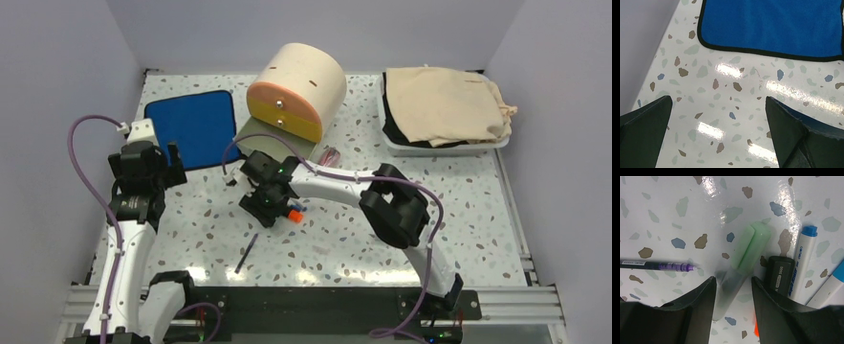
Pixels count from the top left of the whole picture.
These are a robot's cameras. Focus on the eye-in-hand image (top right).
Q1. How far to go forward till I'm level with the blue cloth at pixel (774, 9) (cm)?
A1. That'd be 23cm.

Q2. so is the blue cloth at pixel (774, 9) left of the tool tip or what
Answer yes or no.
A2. No.

